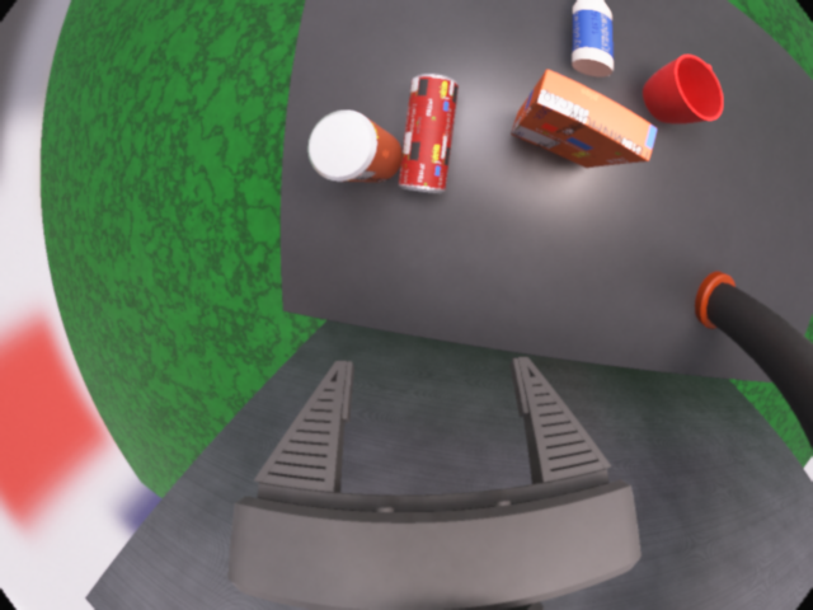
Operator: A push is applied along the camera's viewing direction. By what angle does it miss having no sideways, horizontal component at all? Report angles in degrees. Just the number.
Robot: 24
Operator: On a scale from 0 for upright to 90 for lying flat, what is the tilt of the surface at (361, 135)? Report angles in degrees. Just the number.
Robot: 89
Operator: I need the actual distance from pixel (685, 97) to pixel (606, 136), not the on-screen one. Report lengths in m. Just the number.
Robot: 0.26
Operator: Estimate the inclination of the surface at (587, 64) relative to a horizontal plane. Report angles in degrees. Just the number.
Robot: 88
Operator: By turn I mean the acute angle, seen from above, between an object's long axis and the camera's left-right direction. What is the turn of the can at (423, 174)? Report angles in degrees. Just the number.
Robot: 83
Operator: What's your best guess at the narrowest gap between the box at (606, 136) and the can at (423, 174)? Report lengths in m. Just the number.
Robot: 0.07
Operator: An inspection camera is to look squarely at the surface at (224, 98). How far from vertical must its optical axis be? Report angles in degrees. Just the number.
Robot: 0
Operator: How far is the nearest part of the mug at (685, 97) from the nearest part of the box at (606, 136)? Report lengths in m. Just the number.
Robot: 0.10
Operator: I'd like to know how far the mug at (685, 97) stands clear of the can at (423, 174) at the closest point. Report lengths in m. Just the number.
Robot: 0.24
